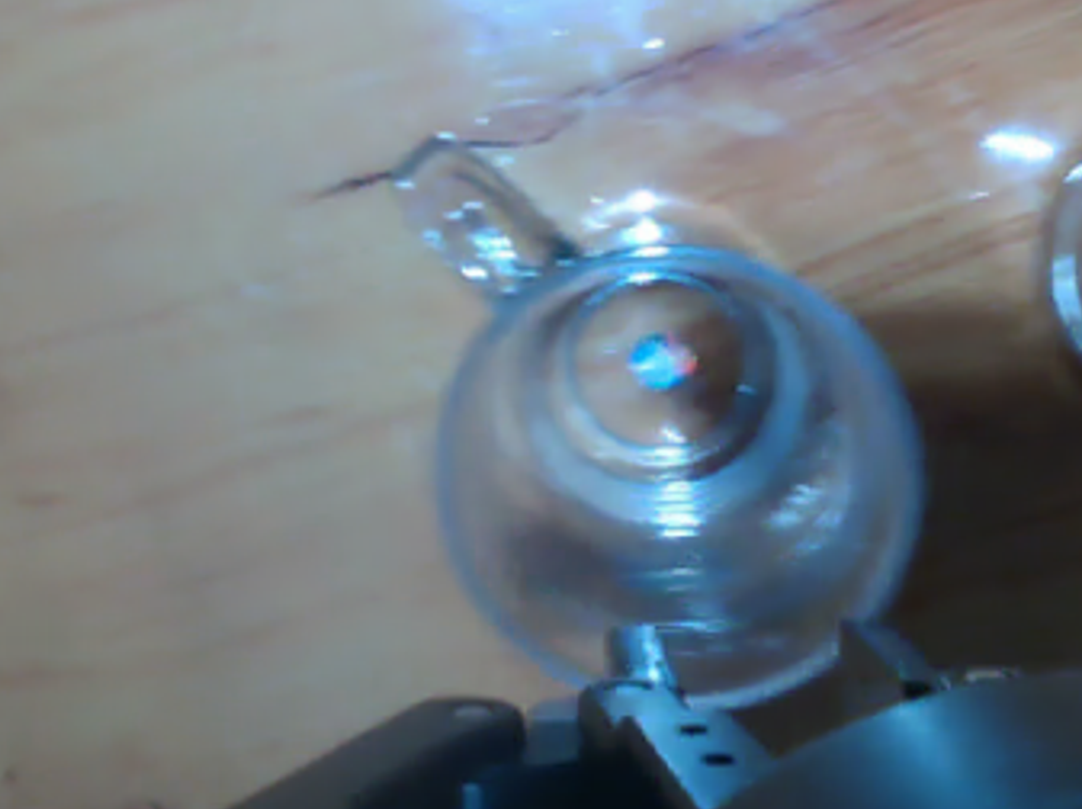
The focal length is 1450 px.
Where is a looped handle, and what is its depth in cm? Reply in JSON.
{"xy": [470, 210], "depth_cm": 40.1}
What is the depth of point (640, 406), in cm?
39.3
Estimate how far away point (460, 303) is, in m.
0.405
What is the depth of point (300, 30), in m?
0.397
